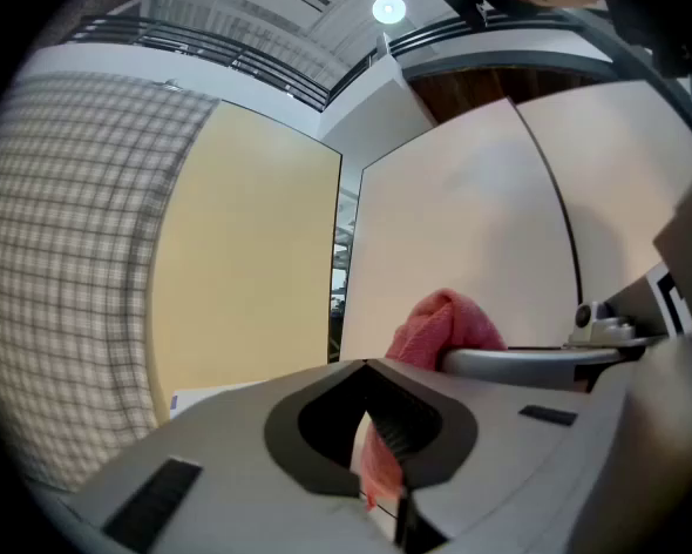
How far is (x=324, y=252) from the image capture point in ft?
2.577

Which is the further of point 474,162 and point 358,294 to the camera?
point 358,294

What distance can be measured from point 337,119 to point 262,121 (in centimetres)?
98.8

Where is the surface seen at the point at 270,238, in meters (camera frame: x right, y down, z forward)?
(-0.290, -0.146, 0.644)

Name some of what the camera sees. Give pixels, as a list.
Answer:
- cloth (449, 324)

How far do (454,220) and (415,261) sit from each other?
0.190 meters

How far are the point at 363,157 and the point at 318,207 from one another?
50.88 inches

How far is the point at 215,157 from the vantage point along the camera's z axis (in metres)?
0.511

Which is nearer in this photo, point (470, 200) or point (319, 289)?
point (470, 200)

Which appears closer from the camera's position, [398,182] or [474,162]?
[474,162]

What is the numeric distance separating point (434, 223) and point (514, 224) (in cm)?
25.5

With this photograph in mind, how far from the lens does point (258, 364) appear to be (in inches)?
22.91

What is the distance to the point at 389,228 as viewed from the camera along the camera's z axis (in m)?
0.716

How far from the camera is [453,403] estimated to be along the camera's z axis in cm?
5.3

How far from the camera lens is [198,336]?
0.472 metres

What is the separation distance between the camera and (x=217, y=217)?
52.9 centimetres

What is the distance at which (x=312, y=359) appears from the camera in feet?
2.345

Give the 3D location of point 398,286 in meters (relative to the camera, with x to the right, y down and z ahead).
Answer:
(0.190, 0.036, 0.626)
